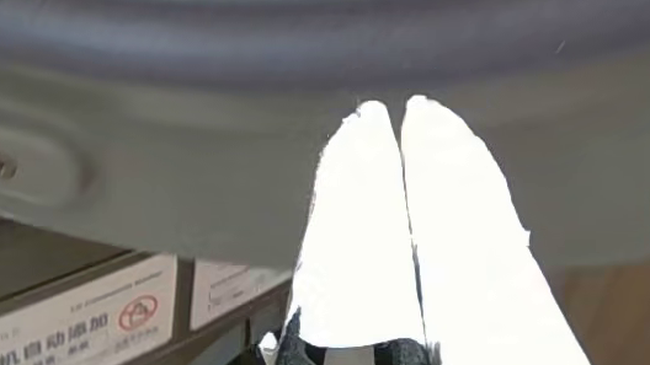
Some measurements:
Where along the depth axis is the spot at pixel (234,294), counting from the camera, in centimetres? Its depth is about 70.3 centimeters.
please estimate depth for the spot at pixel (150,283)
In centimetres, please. That's 61.2 centimeters.
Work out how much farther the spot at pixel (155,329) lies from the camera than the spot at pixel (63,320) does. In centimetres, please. 8.5 centimeters behind.
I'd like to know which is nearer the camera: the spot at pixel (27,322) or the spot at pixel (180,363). It's the spot at pixel (27,322).
